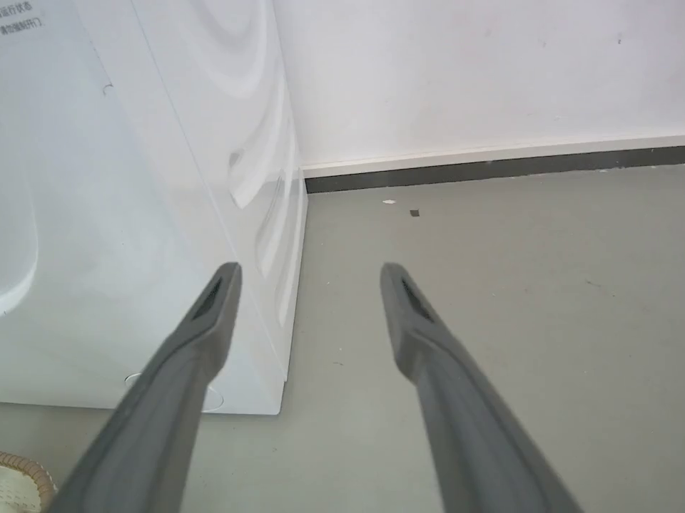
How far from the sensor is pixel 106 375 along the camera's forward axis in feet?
1.21

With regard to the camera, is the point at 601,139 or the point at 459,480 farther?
the point at 601,139

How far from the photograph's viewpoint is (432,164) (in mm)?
759

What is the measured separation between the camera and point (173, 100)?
0.21 m

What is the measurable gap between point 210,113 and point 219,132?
0.02m

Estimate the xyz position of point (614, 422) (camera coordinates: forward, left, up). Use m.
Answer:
(0.431, -0.315, -0.193)

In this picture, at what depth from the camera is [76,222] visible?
209mm

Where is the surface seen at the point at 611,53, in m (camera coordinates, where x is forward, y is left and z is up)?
(0.624, -0.456, 0.347)

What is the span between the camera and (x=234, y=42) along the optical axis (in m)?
0.34

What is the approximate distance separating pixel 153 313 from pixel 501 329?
465 mm

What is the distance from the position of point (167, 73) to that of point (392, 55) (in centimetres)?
51.5

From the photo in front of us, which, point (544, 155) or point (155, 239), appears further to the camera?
point (544, 155)

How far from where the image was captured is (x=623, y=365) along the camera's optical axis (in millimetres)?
480

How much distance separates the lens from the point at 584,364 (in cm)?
48.5

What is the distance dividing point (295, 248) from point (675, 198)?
2.333 ft

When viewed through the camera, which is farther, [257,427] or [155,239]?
[257,427]

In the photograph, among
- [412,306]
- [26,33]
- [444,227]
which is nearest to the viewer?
[412,306]

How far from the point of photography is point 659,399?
445 mm

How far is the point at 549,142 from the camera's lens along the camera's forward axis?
2.408 feet

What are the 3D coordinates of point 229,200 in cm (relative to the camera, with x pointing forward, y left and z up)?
(30.2, 10.1, 5.0)

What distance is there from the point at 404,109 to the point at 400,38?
0.12 meters

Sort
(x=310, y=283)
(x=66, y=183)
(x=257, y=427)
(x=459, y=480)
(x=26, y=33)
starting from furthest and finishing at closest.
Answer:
(x=310, y=283)
(x=257, y=427)
(x=66, y=183)
(x=26, y=33)
(x=459, y=480)

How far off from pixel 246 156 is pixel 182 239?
0.549 ft
